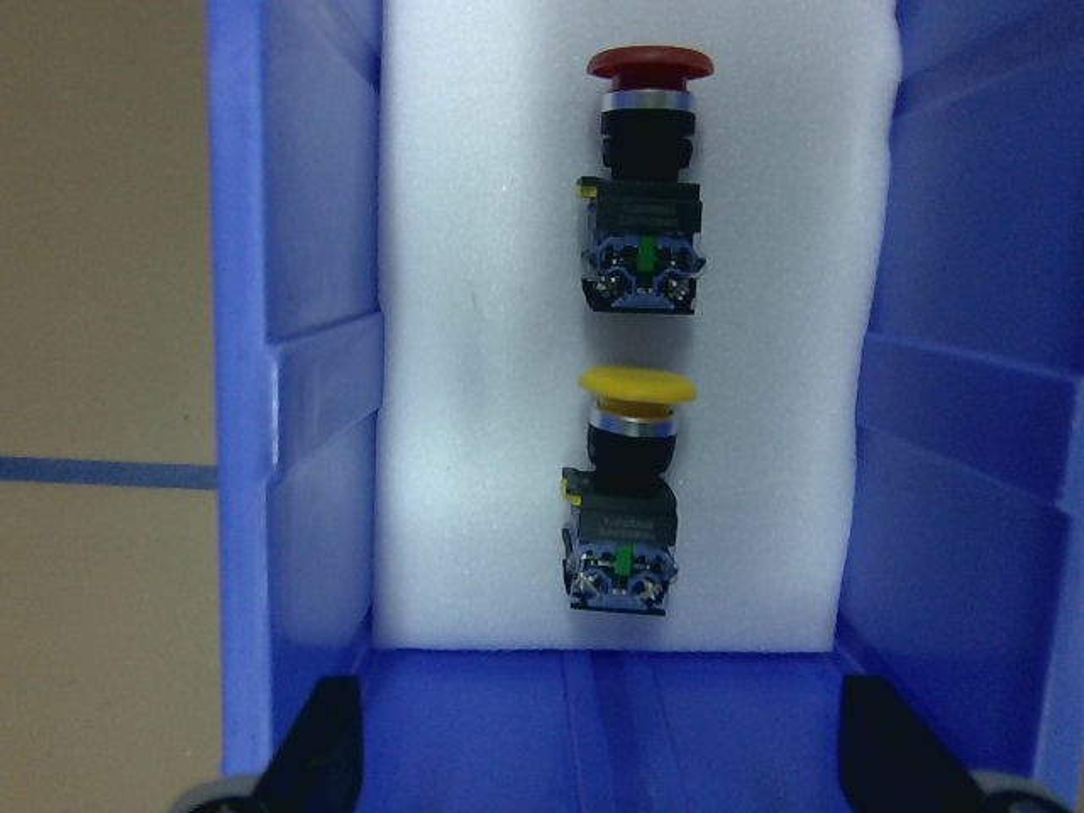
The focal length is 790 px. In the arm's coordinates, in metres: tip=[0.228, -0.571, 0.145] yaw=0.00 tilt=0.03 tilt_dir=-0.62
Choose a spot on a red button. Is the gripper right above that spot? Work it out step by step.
Red button: pixel (644, 187)
Spot straight below the gripper: (578, 549)
Gap right in the image ~ 0.021 m
Gap up in the image ~ 0.113 m
Image right, in the arm's axes = (cos(yaw), sin(yaw)) = (cos(0.00), sin(0.00)) = (1.000, 0.000)
Image up, in the arm's axes = (-sin(yaw), cos(yaw)) = (0.000, 1.000)
Move = gap right * image right + gap up * image up = 0.021 * (1.000, 0.000) + 0.113 * (0.000, 1.000) = (0.021, 0.113) m
Target = tip + move = (0.228, -0.571) + (0.021, 0.113) = (0.249, -0.458) m
Distance to move = sqrt(0.021**2 + 0.113**2) = 0.115 m
Lined up (within 0.02 m)? 0.115 >= 0.02, so no
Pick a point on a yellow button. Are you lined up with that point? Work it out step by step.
Yellow button: pixel (630, 492)
Spot straight below the gripper: (578, 549)
Gap right in the image ~ 0.017 m
Gap up in the image ~ 0.018 m
Image right, in the arm's axes = (cos(yaw), sin(yaw)) = (cos(0.00), sin(0.00)) = (1.000, 0.000)
Image up, in the arm's axes = (-sin(yaw), cos(yaw)) = (0.000, 1.000)
Move = gap right * image right + gap up * image up = 0.017 * (1.000, 0.000) + 0.018 * (0.000, 1.000) = (0.017, 0.018) m
Target = tip + move = (0.228, -0.571) + (0.017, 0.018) = (0.245, -0.553) m
Distance to move = sqrt(0.017**2 + 0.018**2) = 0.025 m
Lined up (within 0.02 m)? 0.025 >= 0.02, so no
